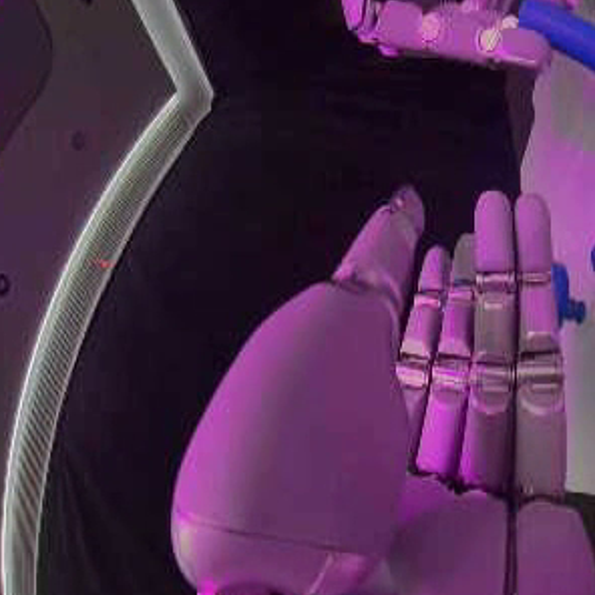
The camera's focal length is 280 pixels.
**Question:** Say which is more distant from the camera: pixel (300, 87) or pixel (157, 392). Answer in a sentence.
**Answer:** I'd go with pixel (300, 87).

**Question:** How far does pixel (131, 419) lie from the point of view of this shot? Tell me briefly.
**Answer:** Looks like 920 mm.

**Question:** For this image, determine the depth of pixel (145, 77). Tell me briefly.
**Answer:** Depth: 1230 mm.

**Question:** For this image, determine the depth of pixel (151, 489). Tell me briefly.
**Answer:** Estimated at 790 mm.

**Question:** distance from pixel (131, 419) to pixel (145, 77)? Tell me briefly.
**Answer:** About 1353 mm.

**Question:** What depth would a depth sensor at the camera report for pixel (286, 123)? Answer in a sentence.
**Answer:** I'd say 1085 mm.

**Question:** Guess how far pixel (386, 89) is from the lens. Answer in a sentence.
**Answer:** It's 914 mm away.

